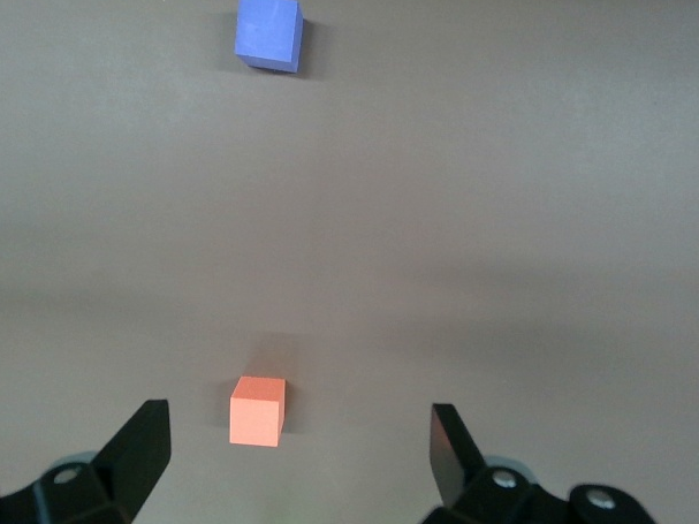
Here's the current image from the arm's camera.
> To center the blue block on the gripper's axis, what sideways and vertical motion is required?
left: 5.1 centimetres, up: 25.8 centimetres
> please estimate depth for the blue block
~45.0 centimetres
